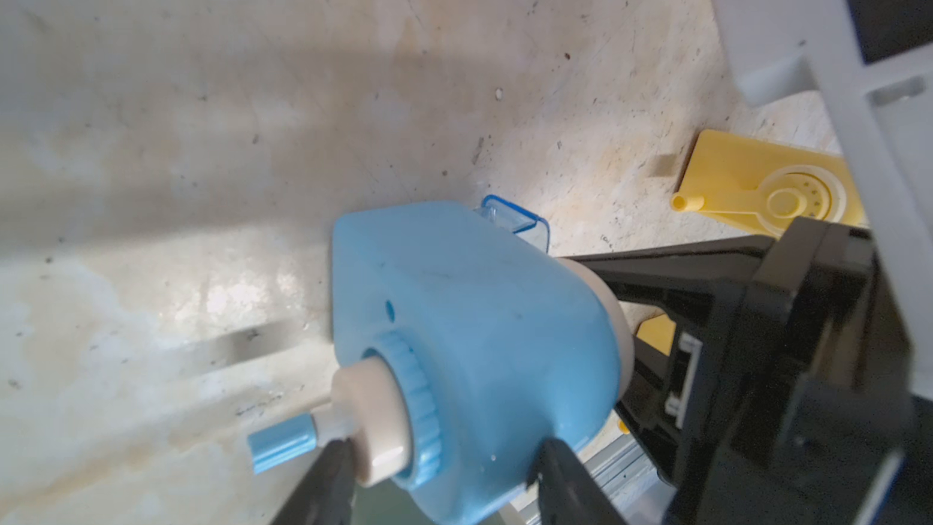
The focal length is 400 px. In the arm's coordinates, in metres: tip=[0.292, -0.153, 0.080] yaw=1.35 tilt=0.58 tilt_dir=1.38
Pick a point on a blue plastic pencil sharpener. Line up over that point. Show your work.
Blue plastic pencil sharpener: at (466, 341)
Where the gripper would land: (428, 443)
Offset right in the picture ≈ 0.011 m
Offset up in the picture ≈ 0.023 m
Picture right, in the arm's axes = (cos(yaw), sin(yaw)) = (cos(1.35), sin(1.35)) = (0.219, 0.976)
Picture up, in the arm's axes = (-sin(yaw), cos(yaw)) = (-0.976, 0.219)
Move = offset right · picture right + offset up · picture up = 0.011 · (0.219, 0.976) + 0.023 · (-0.976, 0.219) = (-0.020, 0.016) m
Goal = tip + move = (0.292, -0.153) + (-0.020, 0.016) = (0.272, -0.137) m
Distance to move = √((-0.020)² + 0.016²) = 0.026 m
Lined up to begin with (within 0.02 m)? 0.026 ≥ 0.02, so no
